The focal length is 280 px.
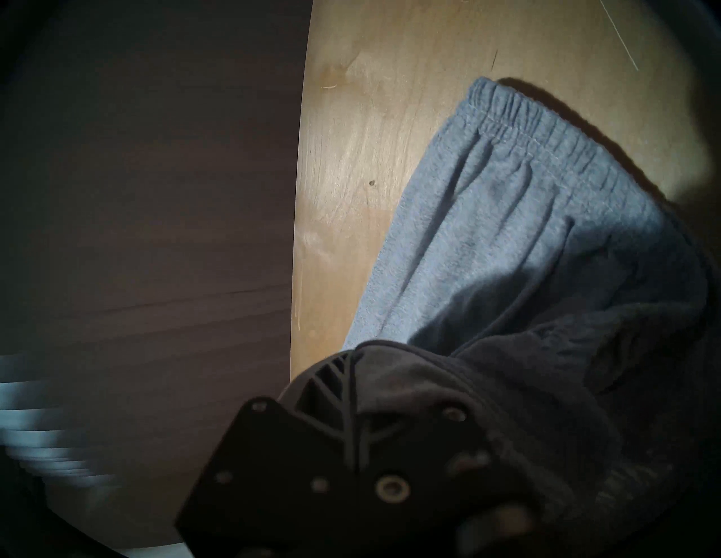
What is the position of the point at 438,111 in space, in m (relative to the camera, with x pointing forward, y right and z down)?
(0.141, 0.045, -0.090)

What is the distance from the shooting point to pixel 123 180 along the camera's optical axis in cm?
66.6

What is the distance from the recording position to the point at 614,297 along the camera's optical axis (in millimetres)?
77

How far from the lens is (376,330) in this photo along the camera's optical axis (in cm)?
21.3

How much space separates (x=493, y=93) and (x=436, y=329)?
110 millimetres

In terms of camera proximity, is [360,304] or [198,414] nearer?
[360,304]

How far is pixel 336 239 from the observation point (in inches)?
11.23

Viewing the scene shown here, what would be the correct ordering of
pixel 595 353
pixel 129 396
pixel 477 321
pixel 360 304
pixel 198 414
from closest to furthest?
1. pixel 595 353
2. pixel 477 321
3. pixel 360 304
4. pixel 129 396
5. pixel 198 414

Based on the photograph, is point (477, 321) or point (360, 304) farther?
point (360, 304)

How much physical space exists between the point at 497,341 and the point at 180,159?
900 millimetres

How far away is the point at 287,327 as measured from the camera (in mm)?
1326

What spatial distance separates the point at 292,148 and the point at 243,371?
111.1cm

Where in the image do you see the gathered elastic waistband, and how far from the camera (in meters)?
(520,120), 0.090 meters

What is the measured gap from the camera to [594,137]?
79mm

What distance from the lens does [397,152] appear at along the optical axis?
0.178m

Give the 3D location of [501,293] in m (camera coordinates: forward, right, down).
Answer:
(0.111, 0.060, 0.007)

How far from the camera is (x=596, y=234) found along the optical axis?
0.079m

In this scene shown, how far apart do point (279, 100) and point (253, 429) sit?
889 mm
